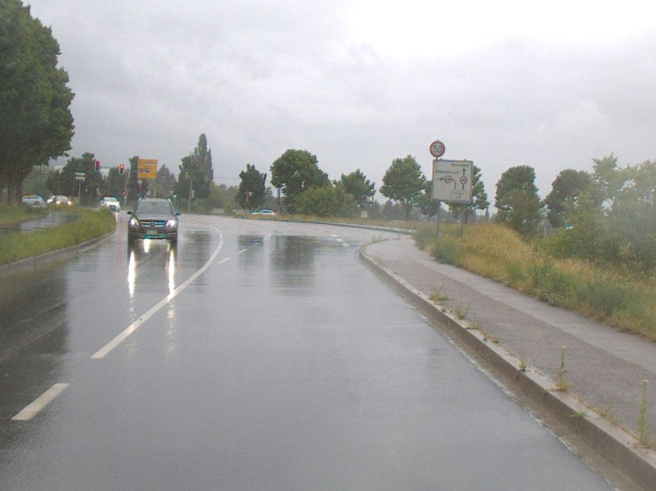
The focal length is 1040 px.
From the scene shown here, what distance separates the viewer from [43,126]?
58507 millimetres

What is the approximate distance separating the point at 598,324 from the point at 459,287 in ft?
20.3

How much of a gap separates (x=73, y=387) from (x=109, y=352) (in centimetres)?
213

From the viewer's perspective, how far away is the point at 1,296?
22.4 meters

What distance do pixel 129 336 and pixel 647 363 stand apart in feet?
19.3

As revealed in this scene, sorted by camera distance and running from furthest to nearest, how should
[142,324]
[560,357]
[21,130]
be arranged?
[21,130] → [142,324] → [560,357]

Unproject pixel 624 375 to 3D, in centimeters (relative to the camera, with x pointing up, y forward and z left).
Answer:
(-108, 913, -259)

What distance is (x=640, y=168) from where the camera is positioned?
1118 inches

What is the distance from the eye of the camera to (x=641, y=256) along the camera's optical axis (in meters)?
27.8

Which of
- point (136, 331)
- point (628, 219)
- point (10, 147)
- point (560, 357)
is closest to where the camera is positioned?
point (560, 357)

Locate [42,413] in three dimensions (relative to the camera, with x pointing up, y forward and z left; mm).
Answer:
(-1206, 7808, 2145)

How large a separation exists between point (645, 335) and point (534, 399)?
376 cm

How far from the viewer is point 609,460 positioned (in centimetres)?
675

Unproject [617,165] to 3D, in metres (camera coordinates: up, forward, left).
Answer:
(2.19, 29.62, -8.26)

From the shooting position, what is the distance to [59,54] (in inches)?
2544

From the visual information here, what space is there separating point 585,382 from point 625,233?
69.1ft

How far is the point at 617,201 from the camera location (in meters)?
29.2

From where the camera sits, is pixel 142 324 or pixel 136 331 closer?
pixel 136 331

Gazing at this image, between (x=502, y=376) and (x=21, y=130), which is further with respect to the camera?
(x=21, y=130)

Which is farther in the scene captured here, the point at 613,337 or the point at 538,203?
the point at 538,203

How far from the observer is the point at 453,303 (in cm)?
1430

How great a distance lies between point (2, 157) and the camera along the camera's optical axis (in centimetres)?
6554

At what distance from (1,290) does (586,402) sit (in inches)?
669
